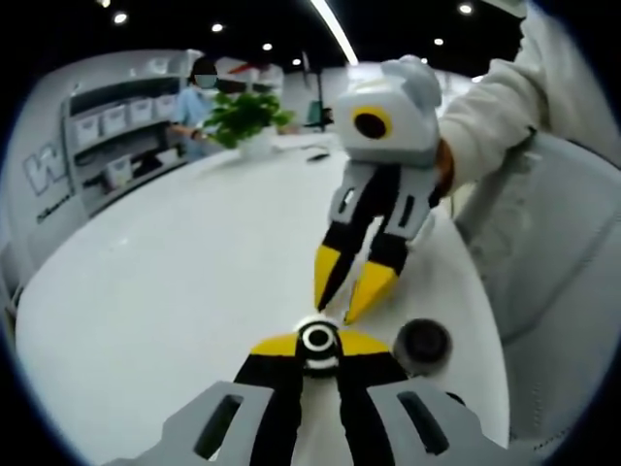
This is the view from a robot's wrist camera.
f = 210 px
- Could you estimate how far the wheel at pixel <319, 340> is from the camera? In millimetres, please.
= 126
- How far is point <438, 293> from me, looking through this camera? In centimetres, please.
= 16.4
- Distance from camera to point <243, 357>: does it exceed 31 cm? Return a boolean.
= False
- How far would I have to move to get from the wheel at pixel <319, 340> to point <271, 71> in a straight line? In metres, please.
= 4.788
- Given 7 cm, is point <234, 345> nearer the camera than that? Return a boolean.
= False
